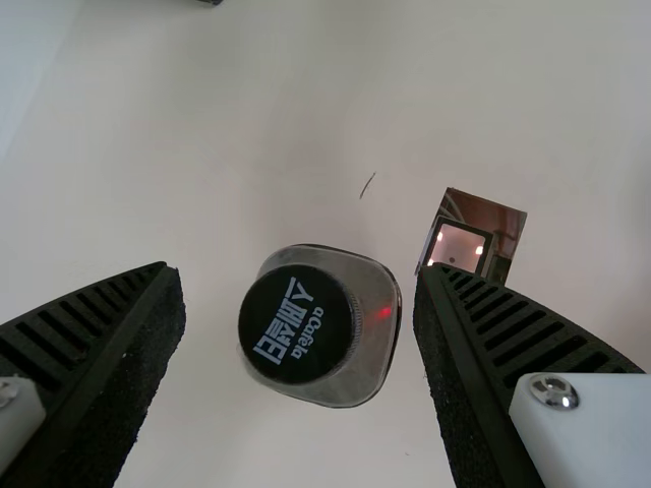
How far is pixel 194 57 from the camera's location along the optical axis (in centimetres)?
34.5

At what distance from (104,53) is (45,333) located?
364 mm

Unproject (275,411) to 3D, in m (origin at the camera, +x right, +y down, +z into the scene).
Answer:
(-0.036, 0.123, 0.282)

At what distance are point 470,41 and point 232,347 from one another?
0.989 feet

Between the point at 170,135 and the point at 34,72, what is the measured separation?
0.148 metres

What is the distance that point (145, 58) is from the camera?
35.2 centimetres

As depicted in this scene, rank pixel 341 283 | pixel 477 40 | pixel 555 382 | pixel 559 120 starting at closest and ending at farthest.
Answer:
1. pixel 555 382
2. pixel 341 283
3. pixel 559 120
4. pixel 477 40

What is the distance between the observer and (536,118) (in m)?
0.295

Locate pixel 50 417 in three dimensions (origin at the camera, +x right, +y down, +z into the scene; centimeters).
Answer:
(-4.6, 3.0, 6.6)

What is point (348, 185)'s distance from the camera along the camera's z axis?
0.305 meters

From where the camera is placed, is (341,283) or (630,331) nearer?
(341,283)

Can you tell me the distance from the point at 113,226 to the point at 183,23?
0.626 feet

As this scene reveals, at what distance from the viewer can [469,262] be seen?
28.2 cm

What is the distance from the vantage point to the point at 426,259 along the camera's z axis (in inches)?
11.31

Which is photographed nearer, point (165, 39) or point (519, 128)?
point (519, 128)

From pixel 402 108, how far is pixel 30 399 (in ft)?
0.978

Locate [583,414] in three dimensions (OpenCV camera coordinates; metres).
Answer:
(0.041, 0.028, 0.062)

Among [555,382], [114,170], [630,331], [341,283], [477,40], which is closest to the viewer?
[555,382]

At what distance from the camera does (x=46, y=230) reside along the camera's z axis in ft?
1.095

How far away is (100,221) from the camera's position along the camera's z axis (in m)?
0.329

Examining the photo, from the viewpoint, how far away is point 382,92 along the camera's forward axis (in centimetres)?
31.5

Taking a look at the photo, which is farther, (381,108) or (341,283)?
(381,108)

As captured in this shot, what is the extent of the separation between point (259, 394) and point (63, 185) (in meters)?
0.245
